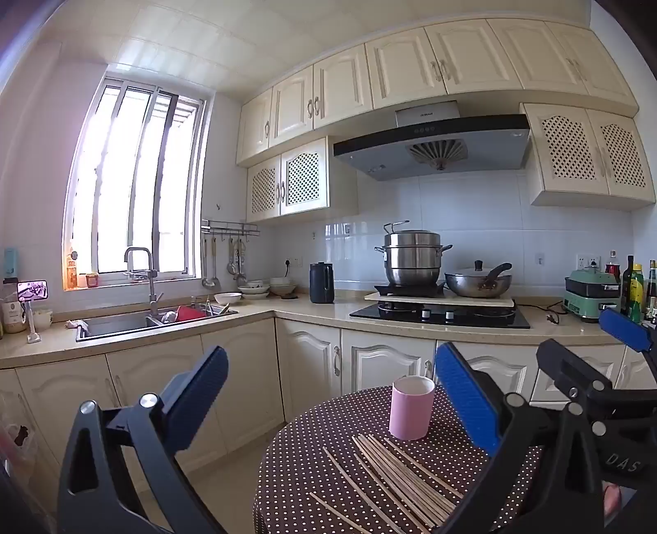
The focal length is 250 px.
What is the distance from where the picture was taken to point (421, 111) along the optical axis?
0.948 m

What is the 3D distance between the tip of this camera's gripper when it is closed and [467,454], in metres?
0.421

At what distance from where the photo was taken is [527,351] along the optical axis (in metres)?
0.627

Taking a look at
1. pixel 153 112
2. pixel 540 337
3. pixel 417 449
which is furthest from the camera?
pixel 153 112

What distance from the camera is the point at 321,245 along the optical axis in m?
1.812

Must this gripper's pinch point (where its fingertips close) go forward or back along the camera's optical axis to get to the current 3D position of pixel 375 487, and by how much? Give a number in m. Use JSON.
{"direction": "forward", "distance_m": 0.151}

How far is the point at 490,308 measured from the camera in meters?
0.877

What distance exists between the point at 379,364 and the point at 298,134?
1288mm

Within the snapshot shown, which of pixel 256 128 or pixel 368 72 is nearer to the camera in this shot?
pixel 368 72

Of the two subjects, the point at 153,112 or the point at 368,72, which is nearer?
the point at 368,72

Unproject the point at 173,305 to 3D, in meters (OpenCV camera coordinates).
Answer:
(-0.939, 0.188, 1.289)

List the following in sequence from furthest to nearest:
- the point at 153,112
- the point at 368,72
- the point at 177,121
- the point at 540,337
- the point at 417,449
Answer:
the point at 177,121
the point at 153,112
the point at 368,72
the point at 540,337
the point at 417,449

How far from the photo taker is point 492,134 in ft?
2.363

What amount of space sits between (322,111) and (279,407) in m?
1.702

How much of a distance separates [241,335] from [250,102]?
1714mm

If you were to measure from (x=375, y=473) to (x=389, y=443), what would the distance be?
0.282ft

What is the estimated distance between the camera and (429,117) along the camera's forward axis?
93.2 centimetres

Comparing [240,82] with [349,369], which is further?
[240,82]

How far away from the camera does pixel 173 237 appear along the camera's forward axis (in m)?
1.423

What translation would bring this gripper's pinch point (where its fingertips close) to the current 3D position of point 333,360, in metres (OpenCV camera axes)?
(0.012, 0.352, 0.961)

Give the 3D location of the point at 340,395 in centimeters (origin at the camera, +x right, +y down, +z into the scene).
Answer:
(4.4, 56.5, 108.1)

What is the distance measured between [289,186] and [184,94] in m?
1.152

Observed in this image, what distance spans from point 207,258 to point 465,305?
1.516m

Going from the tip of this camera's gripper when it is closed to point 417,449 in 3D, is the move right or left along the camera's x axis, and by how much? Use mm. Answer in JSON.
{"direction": "right", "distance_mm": 160}

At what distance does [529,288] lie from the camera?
103.0 centimetres

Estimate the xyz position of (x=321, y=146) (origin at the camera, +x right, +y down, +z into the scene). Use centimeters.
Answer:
(-5.5, -75.7, 135.8)

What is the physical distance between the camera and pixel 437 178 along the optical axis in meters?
1.295
